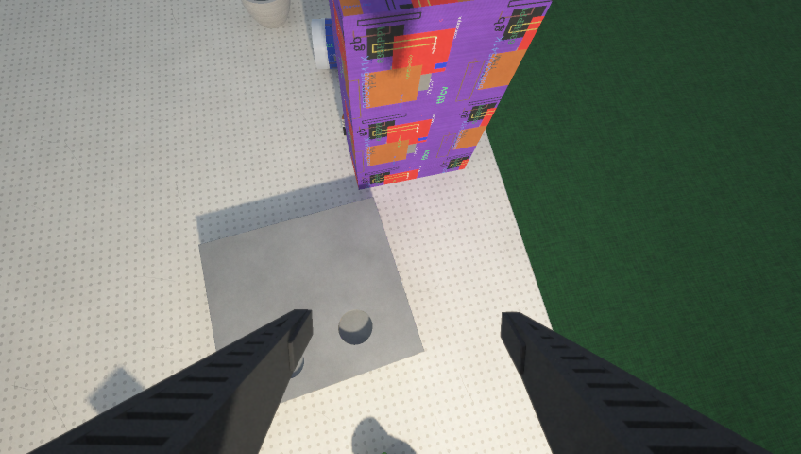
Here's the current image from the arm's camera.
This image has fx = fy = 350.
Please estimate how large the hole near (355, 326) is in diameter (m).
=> Roughly 0.031 m.
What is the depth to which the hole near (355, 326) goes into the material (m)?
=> Roughly 0.011 m.
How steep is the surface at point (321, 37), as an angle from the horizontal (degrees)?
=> Roughly 30°.
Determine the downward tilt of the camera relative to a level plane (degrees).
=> Roughly 71°.
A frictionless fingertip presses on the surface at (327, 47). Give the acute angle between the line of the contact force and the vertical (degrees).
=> Roughly 53°.
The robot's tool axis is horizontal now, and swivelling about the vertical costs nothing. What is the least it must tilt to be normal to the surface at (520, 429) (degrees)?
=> Roughly 90°.
